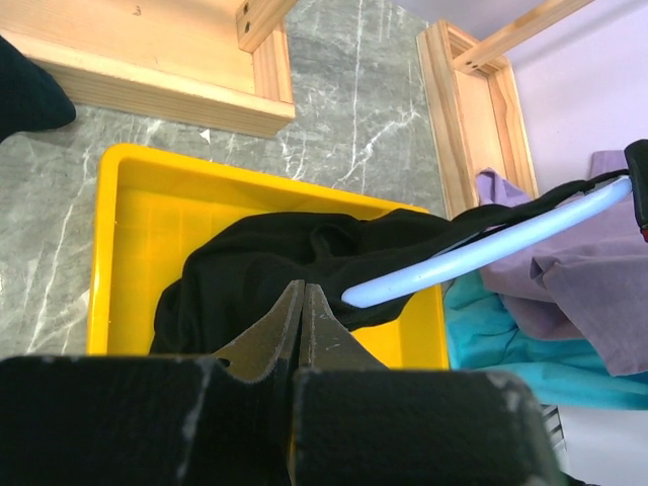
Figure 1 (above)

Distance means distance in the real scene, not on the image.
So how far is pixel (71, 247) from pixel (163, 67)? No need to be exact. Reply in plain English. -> As the crow flies, pixel (71, 247) to pixel (163, 67) is 19 cm.
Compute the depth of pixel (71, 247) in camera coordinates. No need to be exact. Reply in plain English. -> Pixel (71, 247) lies at roughly 30 cm from the camera.
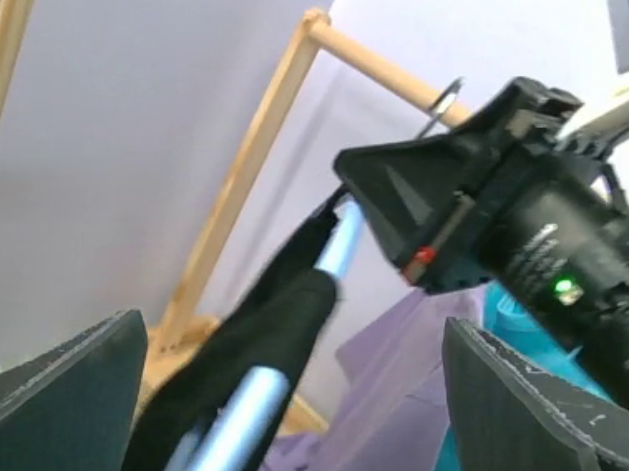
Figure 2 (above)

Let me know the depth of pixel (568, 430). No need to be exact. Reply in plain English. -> Pixel (568, 430) lies at roughly 8 cm from the camera.
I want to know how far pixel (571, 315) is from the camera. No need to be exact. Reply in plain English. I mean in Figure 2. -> From the lens, pixel (571, 315) is about 25 cm away.
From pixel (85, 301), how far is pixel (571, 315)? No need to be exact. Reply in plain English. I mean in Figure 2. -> Straight-line distance, pixel (85, 301) to pixel (571, 315): 82 cm.
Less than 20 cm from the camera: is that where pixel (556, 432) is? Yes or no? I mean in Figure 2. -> Yes
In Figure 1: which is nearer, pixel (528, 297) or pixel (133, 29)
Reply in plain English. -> Comparing pixel (528, 297) with pixel (133, 29), the nearer to the camera is pixel (133, 29).
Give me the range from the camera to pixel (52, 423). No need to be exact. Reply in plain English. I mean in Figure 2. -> Pixel (52, 423) is at a depth of 10 cm.
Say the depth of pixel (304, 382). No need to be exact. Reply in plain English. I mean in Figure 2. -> The estimated depth of pixel (304, 382) from the camera is 104 cm.
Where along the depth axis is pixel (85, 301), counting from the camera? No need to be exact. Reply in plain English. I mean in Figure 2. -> The photo places pixel (85, 301) at a depth of 94 cm.
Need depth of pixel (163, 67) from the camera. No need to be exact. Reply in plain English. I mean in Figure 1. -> The camera sees pixel (163, 67) at a depth of 37 cm.
